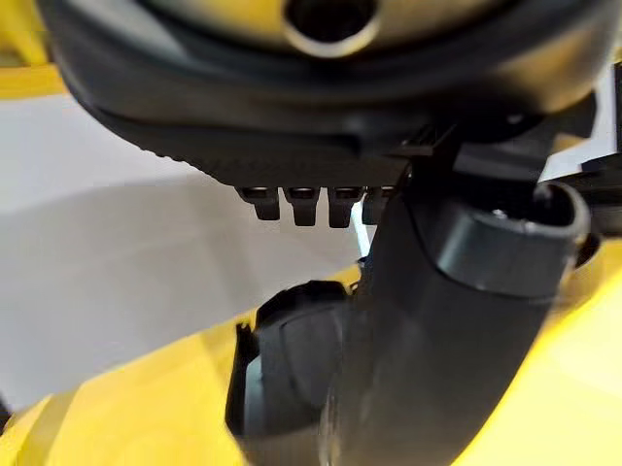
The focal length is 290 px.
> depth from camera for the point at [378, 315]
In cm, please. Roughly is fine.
Looks like 7 centimetres.
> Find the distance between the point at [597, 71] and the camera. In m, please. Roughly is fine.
0.05 metres, roughly.
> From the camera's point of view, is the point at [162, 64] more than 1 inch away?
yep
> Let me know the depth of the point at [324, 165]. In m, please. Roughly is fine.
Looks like 0.08 metres.
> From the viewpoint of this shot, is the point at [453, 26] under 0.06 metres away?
yep
